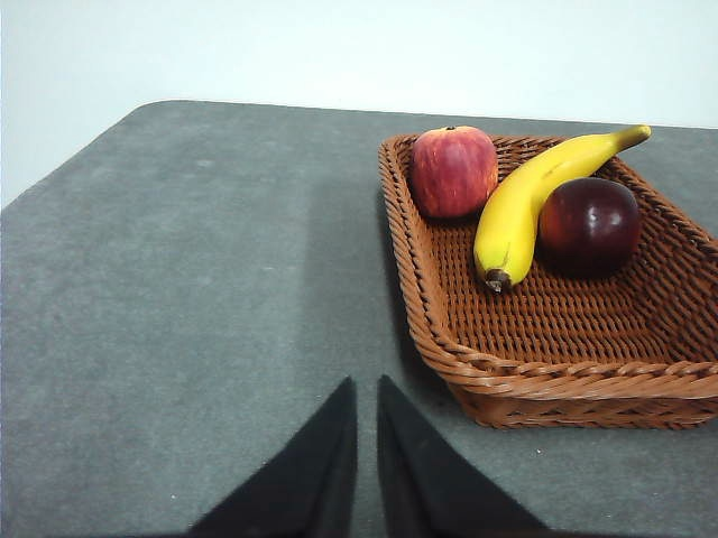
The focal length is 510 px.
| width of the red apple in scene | 6.5 centimetres |
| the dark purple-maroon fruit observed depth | 31.9 centimetres |
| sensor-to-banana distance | 35.4 centimetres |
